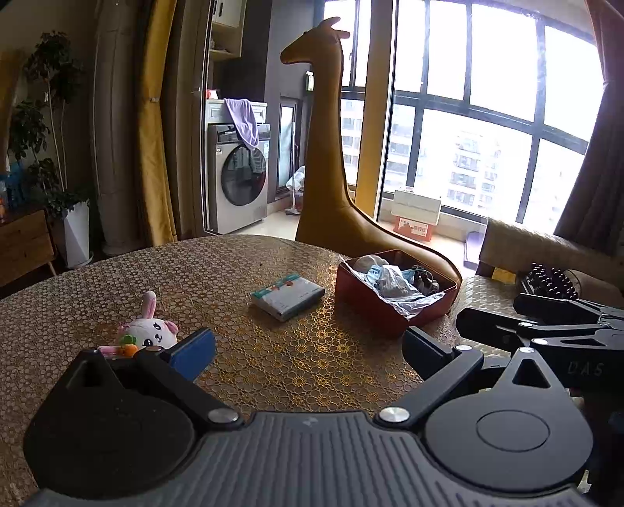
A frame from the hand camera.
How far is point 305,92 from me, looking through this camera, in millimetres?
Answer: around 2565 millimetres
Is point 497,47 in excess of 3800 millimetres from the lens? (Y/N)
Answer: N
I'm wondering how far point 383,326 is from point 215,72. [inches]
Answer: around 104.5 inches
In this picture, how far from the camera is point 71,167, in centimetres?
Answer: around 128.3 centimetres
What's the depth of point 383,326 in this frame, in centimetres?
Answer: around 47.8 centimetres
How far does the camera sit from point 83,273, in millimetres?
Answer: around 562 millimetres
